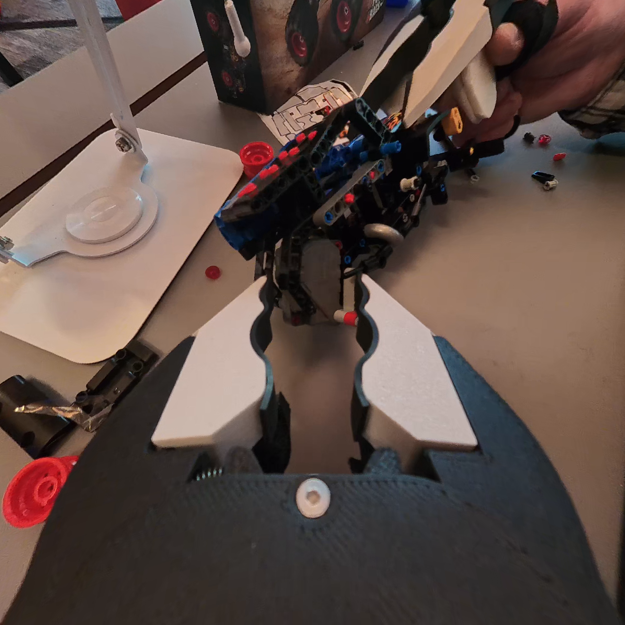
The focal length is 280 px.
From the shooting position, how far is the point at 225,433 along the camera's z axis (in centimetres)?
6.5

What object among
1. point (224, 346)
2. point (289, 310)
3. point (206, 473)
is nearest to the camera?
point (206, 473)

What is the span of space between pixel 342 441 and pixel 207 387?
12.2cm

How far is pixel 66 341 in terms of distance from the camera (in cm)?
19.9

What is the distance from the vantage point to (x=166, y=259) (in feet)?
0.739

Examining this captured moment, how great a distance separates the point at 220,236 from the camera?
23.8cm

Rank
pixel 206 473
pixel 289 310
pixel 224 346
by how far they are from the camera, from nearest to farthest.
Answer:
pixel 206 473, pixel 224 346, pixel 289 310

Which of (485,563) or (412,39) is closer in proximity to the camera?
(485,563)

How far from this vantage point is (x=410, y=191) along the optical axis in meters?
0.164

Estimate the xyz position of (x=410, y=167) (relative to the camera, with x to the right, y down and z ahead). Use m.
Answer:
(0.058, -0.086, 0.160)

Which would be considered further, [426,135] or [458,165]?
[458,165]

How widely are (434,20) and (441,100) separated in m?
0.049

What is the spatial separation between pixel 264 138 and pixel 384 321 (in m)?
0.276

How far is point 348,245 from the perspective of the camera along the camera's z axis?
161mm

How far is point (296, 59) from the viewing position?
28.9 centimetres

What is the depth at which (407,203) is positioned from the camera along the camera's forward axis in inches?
6.60

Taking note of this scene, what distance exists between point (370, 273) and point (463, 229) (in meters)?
0.093

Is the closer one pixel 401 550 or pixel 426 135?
pixel 401 550

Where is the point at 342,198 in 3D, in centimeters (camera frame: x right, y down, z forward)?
(1.5, -5.8, 14.0)

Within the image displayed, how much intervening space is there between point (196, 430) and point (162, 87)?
0.430m

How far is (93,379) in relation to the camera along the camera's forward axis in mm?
184

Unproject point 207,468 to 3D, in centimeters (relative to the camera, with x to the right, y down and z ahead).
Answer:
(-2.4, 3.6, 6.5)

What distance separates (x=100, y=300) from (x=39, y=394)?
0.071 meters
